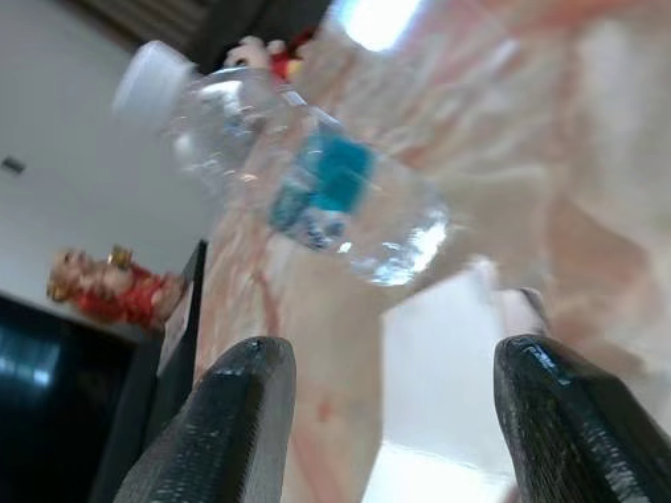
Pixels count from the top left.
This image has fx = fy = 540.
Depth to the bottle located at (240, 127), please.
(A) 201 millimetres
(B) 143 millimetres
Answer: A
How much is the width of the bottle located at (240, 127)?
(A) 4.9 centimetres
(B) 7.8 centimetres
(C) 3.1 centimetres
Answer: A
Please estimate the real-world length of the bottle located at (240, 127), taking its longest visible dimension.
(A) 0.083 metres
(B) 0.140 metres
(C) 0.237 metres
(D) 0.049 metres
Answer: B
